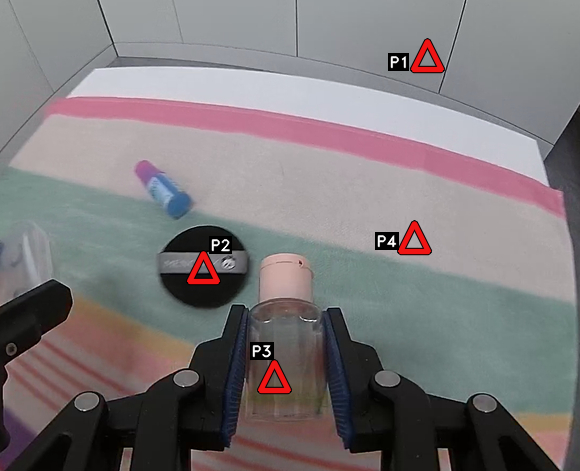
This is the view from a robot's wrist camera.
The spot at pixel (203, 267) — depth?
roughly 18.6 cm
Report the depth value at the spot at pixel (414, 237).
roughly 20.8 cm
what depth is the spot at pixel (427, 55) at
roughly 78.4 cm
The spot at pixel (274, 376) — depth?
roughly 10.2 cm
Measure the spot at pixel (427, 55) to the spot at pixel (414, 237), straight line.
roughly 83.5 cm
